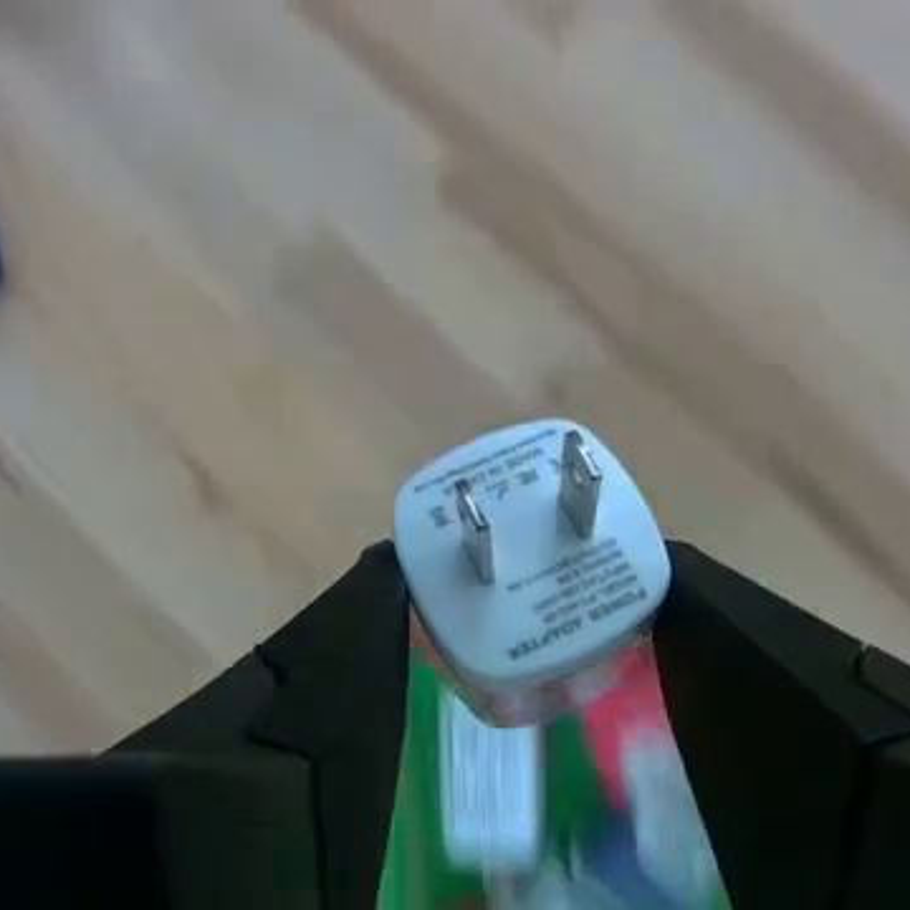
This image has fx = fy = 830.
**In the real world, how wide is the small white plug?**
Approximately 3.0 cm

**So how far away from us is the small white plug in this picture?**
Approximately 9.7 cm

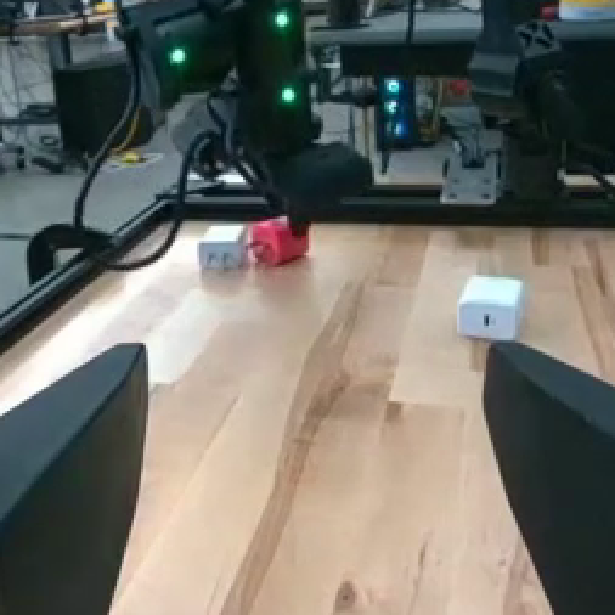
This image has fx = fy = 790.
**In the real world, how wide is the white cube at (494,295)?**
Approximately 3.8 cm

**So how far away from us is the red charger in this picture?**
Approximately 67.8 cm

